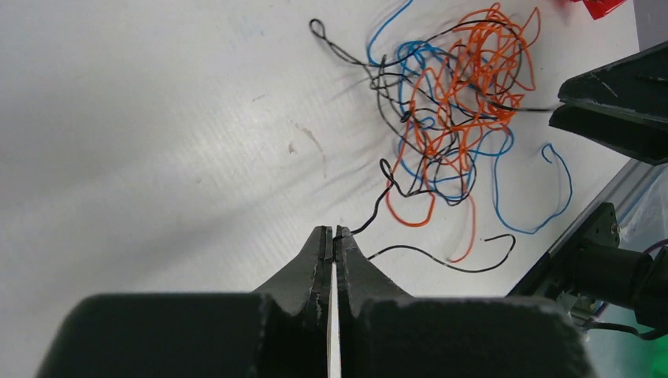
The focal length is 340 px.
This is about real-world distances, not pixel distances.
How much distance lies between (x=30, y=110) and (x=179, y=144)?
0.203 feet

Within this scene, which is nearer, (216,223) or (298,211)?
(216,223)

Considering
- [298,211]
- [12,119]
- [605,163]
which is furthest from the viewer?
[605,163]

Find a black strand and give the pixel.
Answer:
[376,209]

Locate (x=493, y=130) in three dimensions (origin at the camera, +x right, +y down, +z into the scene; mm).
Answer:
(139, -56, 307)

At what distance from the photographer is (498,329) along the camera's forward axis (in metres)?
0.03

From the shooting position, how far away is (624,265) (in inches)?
13.68

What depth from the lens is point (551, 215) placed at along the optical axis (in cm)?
36.7

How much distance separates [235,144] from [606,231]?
0.46 meters

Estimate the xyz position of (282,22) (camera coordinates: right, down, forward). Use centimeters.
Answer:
(-3.4, -10.1, 20.3)

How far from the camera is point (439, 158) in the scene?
276 millimetres

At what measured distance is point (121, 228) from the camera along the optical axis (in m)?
0.17

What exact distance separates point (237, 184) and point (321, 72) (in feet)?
0.29

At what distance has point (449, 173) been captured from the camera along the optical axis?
0.931ft

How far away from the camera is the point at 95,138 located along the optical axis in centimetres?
16.2

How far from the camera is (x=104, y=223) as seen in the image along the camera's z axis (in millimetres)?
167

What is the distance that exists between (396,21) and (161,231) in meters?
0.21

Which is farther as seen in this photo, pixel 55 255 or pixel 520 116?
pixel 520 116
